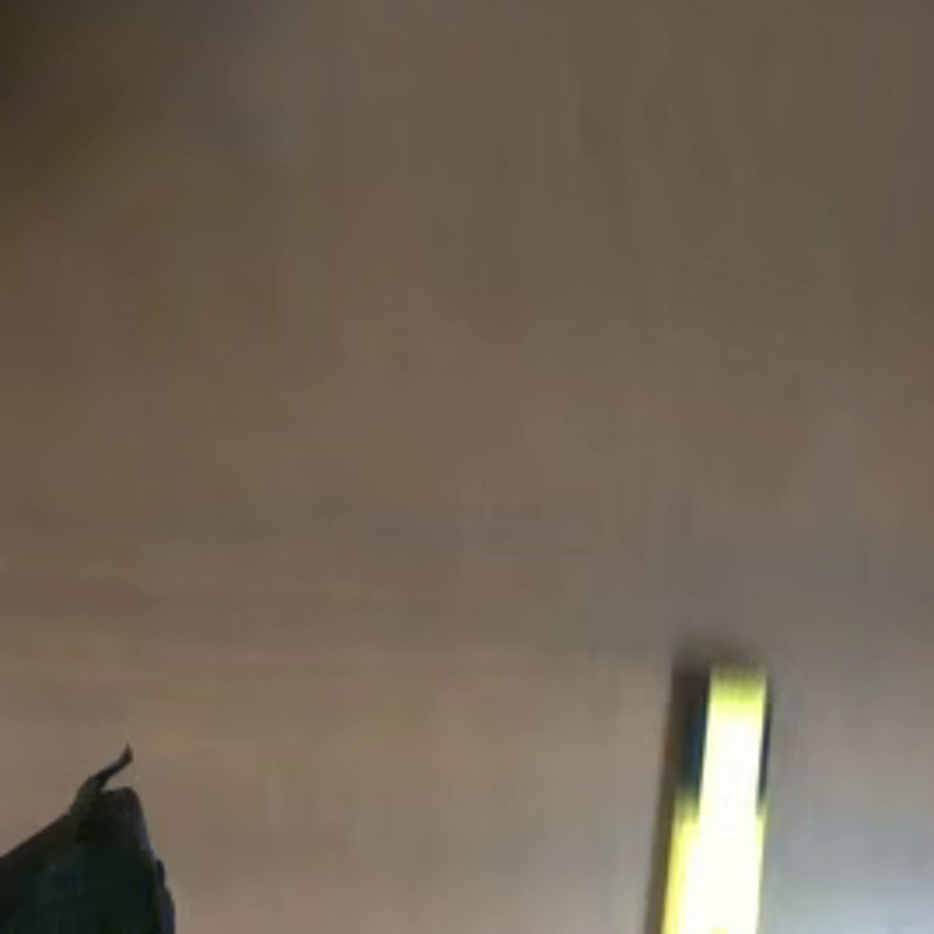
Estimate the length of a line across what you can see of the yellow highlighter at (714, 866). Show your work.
Real size ≈ 2.5 cm
Edge pixels: (667, 863), (762, 870)
Size in pixels = √((762 − 667)² + (870 − 863)²) = 95 px
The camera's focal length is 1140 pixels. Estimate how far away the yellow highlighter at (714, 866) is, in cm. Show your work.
Distance = focal length × real size / size in pixels = 1140 × 2.5 / 95 = 30.0 cm
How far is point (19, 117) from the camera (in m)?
0.32
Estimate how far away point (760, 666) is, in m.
0.33
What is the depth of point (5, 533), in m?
0.31
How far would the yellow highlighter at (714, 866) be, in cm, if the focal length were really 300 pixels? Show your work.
Distance = focal length × real size / size in pixels = 300 × 2.5 / 95 = 7.9 cm
